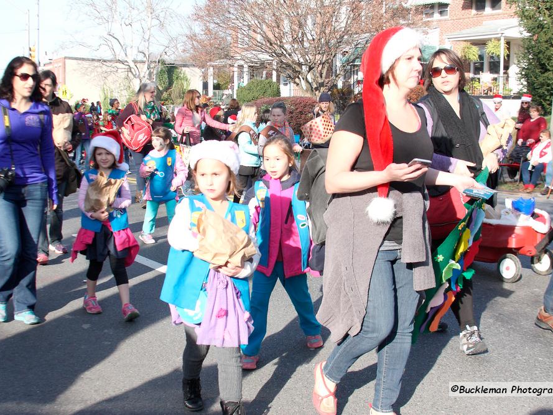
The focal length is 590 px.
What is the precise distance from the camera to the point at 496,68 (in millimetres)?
33027

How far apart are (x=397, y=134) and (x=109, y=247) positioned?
2947mm

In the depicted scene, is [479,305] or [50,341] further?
[479,305]

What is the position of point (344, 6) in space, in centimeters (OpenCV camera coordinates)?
(278, -823, 2441)

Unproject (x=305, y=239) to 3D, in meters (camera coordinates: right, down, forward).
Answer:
(0.20, 0.23, 4.17)

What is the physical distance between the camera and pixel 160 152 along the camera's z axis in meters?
7.92

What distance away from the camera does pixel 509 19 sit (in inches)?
1280

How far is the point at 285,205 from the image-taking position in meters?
4.24

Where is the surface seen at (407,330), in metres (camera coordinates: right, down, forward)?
(0.70, 0.65, 3.17)

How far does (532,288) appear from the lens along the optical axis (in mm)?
6054

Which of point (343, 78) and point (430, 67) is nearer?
point (430, 67)

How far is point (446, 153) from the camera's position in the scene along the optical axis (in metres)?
3.99

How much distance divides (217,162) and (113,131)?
106 inches

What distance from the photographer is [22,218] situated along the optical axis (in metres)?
4.92

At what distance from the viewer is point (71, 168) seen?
6.99 m

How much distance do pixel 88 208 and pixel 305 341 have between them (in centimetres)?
212

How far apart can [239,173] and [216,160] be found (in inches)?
208

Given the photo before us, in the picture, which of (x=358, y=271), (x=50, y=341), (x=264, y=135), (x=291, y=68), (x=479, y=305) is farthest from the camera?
(x=291, y=68)

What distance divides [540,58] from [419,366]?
18.9 metres

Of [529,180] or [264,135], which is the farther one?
[529,180]

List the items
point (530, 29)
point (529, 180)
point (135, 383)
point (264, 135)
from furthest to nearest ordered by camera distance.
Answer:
1. point (530, 29)
2. point (529, 180)
3. point (264, 135)
4. point (135, 383)

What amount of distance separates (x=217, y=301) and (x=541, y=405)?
2079mm

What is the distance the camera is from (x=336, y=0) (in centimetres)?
2378
